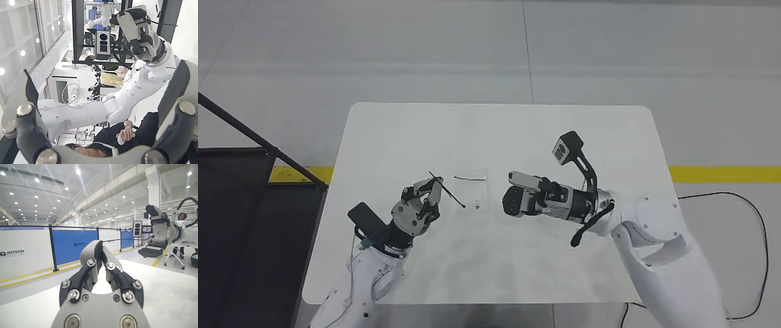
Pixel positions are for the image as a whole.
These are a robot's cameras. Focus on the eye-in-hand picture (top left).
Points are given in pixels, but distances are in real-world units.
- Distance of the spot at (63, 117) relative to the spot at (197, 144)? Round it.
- Roughly 0.5 m
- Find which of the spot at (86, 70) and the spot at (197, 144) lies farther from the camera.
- The spot at (86, 70)
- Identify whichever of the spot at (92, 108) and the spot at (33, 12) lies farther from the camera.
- The spot at (33, 12)
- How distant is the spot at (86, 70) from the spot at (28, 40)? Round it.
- Roughly 1.9 m
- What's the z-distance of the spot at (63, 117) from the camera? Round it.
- Roughly 0.5 m
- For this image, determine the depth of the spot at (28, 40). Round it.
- Roughly 4.1 m
